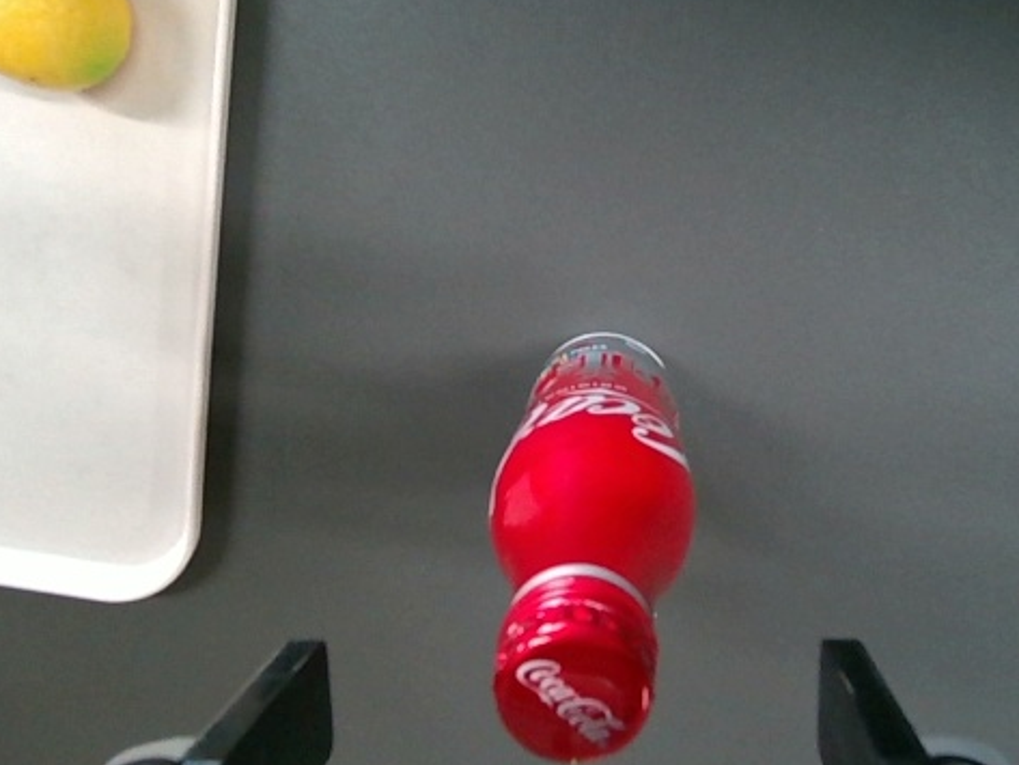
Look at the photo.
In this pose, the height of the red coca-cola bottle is 18.4 cm.
